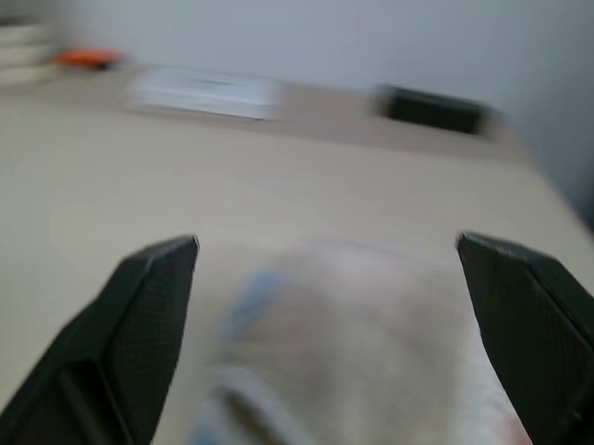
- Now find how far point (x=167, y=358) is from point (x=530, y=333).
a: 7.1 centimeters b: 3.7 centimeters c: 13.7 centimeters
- a
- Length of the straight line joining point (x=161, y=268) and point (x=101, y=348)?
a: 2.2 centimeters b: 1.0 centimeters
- a
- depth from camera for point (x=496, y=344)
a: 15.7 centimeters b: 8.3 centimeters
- b
